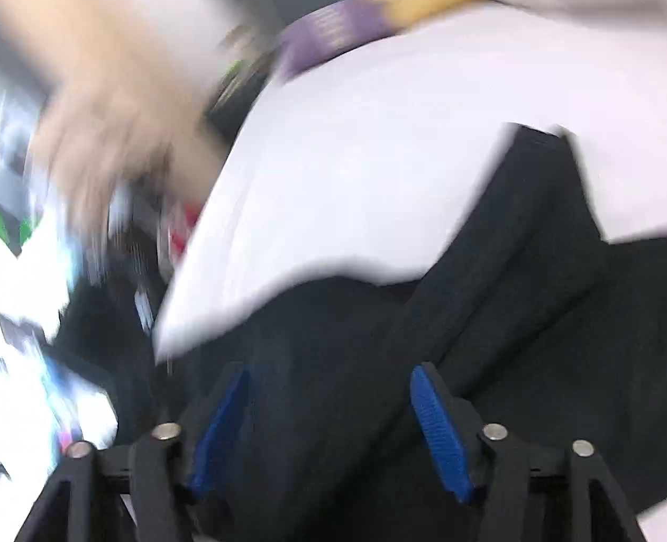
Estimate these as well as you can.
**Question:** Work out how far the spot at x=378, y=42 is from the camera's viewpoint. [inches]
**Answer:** Looks like 35.7 in.

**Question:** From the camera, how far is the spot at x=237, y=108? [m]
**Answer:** Approximately 1.816 m.

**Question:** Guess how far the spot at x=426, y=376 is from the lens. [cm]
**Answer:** Its depth is about 10.1 cm.

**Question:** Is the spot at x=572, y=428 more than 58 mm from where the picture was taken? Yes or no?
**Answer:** yes

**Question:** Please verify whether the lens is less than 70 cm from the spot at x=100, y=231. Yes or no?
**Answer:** no

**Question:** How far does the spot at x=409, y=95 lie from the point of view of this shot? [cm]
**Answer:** Close to 56.8 cm.

